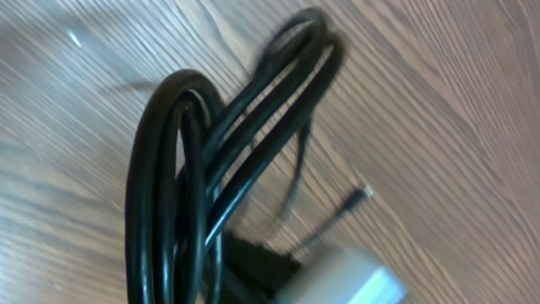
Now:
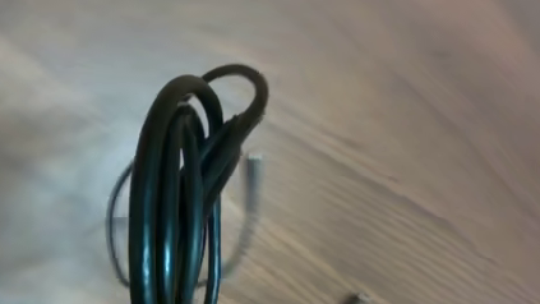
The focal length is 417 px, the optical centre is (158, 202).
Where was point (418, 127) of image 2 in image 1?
[483, 13]
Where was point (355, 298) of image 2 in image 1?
[358, 193]
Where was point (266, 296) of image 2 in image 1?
[270, 179]
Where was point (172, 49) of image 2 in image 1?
out of view
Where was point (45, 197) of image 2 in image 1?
[35, 13]
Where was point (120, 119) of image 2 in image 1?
out of view
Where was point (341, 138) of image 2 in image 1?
[396, 10]
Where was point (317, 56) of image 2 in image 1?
out of view
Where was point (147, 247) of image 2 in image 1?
on the gripper
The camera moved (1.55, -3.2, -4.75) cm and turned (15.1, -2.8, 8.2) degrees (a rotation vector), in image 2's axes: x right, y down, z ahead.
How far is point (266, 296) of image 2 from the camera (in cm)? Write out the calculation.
Same point in image 1: (270, 179)
Lens distortion: small
Corrected for the turn = (270, 179) rotated by (-15.1, 2.8, -8.2) degrees = (298, 272)
Disparity in x = 298 − 266 = 32 px
Pixels from centre = 298 − 158 = 140 px
Depth = (focal length × move right − pixels from centre × move ahead) / disparity = (417 × 1.55 − 140 × (-4.75)) / 32 = (646.35 − (-665)) / 32 = 1311.35 / 32 = 41.0 cm
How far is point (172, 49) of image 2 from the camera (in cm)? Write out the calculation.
Same point in image 1: out of view, so can't triangulate
Estimated depth ≈ 35.8 cm
